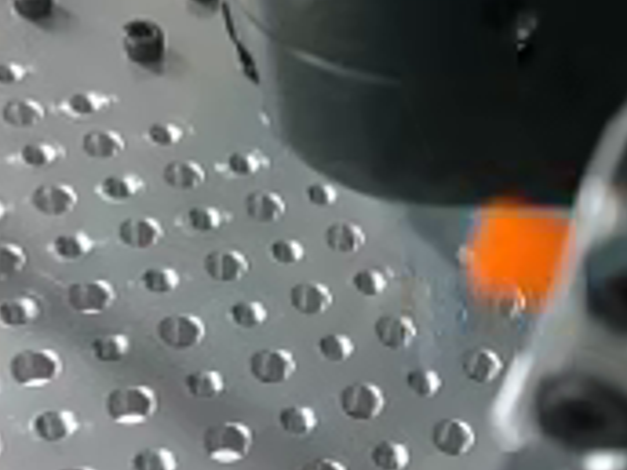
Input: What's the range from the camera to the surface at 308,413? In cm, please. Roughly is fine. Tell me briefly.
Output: Its depth is about 23 cm.
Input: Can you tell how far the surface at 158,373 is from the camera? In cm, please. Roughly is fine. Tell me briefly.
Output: Maybe 23 cm.
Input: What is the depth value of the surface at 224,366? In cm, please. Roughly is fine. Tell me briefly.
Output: The camera is 23 cm from the surface at 224,366.
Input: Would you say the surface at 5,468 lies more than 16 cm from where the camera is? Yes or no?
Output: Yes.
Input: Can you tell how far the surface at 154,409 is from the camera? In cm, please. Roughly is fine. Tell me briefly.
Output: 22 cm, roughly.
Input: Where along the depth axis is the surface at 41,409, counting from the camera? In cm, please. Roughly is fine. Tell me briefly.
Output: Roughly 22 cm.
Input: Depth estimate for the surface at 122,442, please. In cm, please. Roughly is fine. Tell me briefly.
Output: 22 cm or so.
